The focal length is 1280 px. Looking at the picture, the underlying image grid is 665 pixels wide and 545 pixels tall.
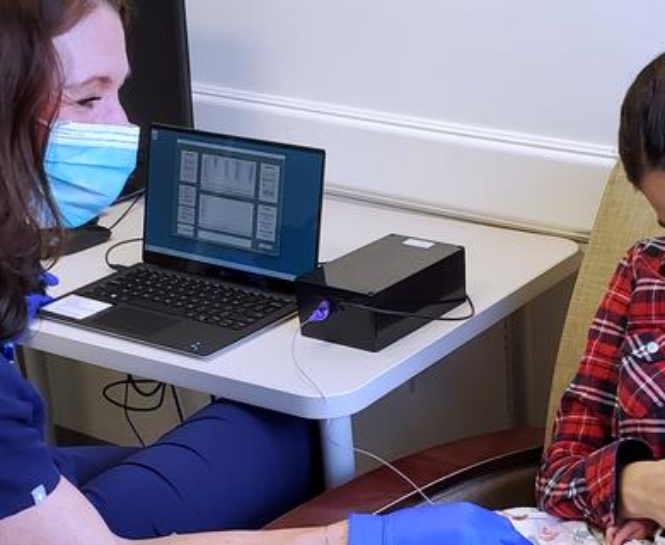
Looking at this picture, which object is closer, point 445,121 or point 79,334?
point 79,334

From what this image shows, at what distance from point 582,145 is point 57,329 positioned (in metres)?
0.82

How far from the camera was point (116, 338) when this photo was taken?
171 cm

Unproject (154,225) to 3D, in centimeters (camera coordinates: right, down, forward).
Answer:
(-26, -7, 194)

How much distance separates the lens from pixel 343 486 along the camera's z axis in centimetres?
153

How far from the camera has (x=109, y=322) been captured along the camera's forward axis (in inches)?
69.0

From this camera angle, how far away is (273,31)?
7.40ft

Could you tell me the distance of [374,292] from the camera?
162 cm

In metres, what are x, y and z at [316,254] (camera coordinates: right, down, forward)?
(-0.02, -0.02, 1.80)

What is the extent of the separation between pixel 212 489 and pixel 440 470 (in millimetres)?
280

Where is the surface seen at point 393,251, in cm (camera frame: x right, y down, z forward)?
(8, -3, 177)

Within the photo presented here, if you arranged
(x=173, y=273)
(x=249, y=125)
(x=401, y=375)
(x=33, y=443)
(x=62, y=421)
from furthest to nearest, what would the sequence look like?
(x=62, y=421)
(x=249, y=125)
(x=173, y=273)
(x=401, y=375)
(x=33, y=443)

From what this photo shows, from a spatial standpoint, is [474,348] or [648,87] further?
[474,348]

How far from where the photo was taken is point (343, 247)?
1985mm

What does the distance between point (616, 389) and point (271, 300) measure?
521 mm

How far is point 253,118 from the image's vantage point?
2298mm

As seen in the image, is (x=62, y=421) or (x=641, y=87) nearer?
(x=641, y=87)

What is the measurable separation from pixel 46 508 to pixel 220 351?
0.48 m

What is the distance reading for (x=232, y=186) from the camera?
1.86 m

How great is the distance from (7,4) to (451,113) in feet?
3.33

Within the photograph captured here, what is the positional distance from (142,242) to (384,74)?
0.48 meters

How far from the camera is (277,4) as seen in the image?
7.33ft

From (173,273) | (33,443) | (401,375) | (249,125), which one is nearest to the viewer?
(33,443)
